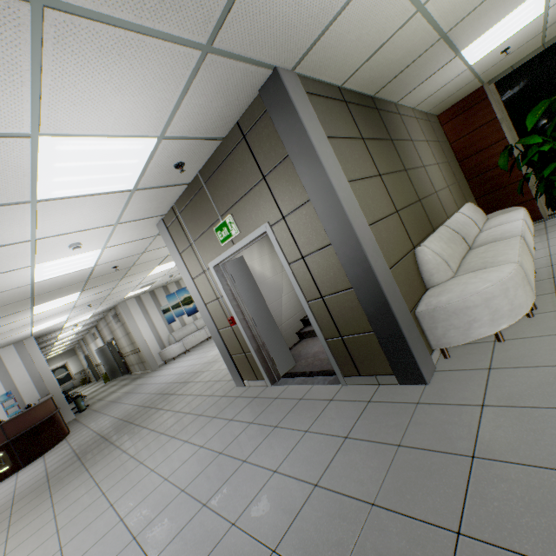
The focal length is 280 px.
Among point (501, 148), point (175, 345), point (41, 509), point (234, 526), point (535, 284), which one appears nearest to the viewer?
point (234, 526)

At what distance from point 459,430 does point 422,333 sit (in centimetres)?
110

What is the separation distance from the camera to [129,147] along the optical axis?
2.66m

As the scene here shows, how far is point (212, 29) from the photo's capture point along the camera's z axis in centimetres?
190

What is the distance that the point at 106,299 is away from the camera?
9688mm

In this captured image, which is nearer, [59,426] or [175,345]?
[59,426]

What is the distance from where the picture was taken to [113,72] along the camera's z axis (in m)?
1.87

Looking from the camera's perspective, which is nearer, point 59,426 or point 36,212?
point 36,212

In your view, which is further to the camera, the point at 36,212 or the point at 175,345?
the point at 175,345

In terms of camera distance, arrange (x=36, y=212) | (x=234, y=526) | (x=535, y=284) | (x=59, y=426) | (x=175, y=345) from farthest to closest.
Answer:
(x=175, y=345) > (x=59, y=426) > (x=535, y=284) > (x=36, y=212) > (x=234, y=526)

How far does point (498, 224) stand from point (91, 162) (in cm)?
607

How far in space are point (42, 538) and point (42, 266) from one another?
3.56 meters

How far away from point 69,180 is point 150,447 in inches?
154

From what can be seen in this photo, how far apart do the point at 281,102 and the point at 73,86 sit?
5.42 feet

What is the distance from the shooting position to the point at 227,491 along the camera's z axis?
254cm

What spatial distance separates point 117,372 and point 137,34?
17.8 metres

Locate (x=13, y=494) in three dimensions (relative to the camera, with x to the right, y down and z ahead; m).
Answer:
(-4.94, 4.05, 5.20)

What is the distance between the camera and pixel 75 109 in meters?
2.00

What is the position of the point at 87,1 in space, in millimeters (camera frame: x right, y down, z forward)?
(-983, -1426, 1433)

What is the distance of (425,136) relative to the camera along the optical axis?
5.54m

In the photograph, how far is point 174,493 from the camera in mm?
2895

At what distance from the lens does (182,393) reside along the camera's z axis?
21.2ft

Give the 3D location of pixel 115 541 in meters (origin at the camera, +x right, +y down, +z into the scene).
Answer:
(-1.52, 2.47, 2.60)
